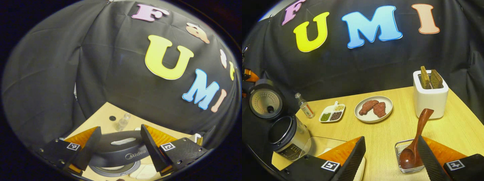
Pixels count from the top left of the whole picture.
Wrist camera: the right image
<question>depth from camera for the toaster near (430, 98)
Tell me briefly.</question>
<answer>The range from the camera to the toaster near (430, 98) is 0.334 m.</answer>
<question>How far back from the lens is point (346, 85)? Tell me briefly.</question>
<answer>The z-distance from the camera to point (346, 85) is 0.846 m.</answer>
<question>Please tell me the depth of point (375, 81) as seen from the camera. Tell me briefly.</question>
<answer>From the viewpoint of this photo, point (375, 81) is 0.812 m away.</answer>
<question>please estimate depth for point (319, 96)
Tell me briefly.</question>
<answer>Point (319, 96) sits 0.924 m from the camera.</answer>
<question>Work out how far point (453, 35) is from the camera's viewpoint. Tell me briefly.</question>
<answer>Point (453, 35) is at a depth of 0.516 m.</answer>
<question>How far is point (393, 52) from where the picture was taken? Tell me briefly.</question>
<answer>Point (393, 52) appears at a camera distance of 0.691 m.</answer>
<question>Based on this photo, what's the distance between the toaster near (430, 98) and point (319, 96)? Tell me briefly.</question>
<answer>The vector from the toaster near (430, 98) to point (319, 96) has a length of 0.871 m.</answer>
